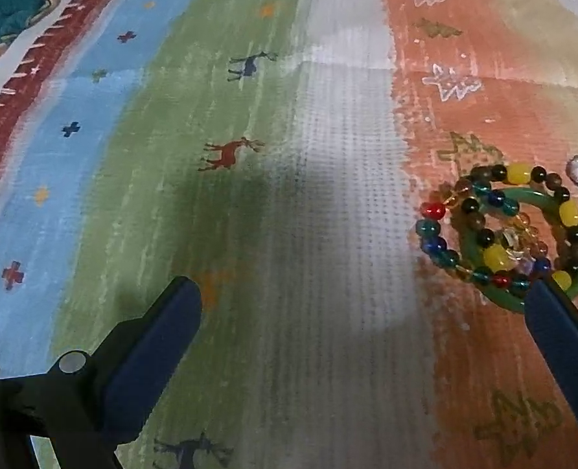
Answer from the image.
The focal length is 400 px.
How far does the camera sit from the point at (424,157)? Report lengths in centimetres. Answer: Around 21.7cm
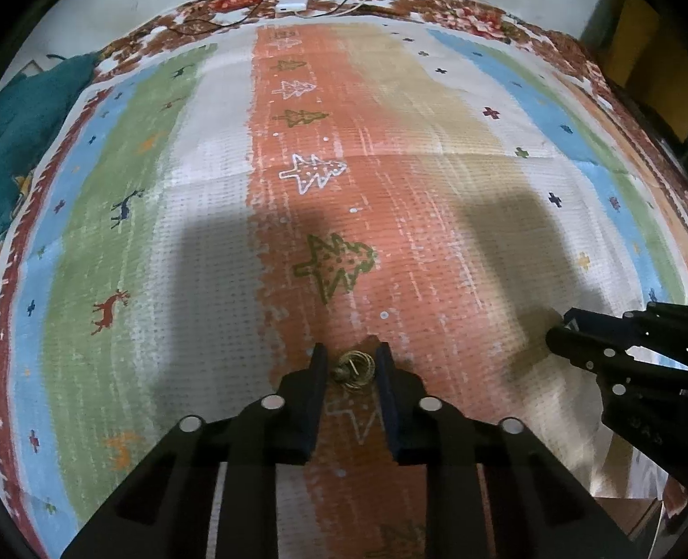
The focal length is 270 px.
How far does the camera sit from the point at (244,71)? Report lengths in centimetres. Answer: Around 23.6cm
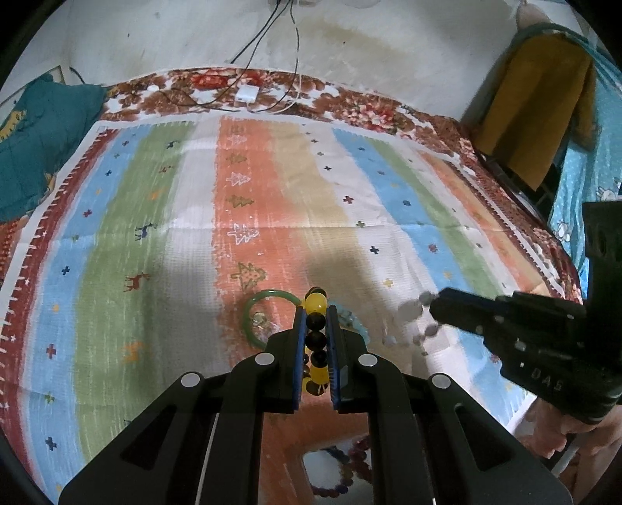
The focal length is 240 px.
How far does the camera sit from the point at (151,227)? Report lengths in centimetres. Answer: Around 27.7cm
